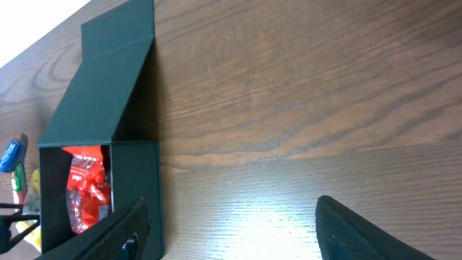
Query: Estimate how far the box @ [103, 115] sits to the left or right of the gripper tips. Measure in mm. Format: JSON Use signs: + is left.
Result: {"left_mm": 177}
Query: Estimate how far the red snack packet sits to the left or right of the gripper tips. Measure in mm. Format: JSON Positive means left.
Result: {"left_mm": 225}
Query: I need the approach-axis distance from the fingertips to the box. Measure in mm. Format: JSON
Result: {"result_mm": 232}
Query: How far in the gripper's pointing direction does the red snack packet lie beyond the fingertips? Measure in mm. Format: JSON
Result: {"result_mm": 229}
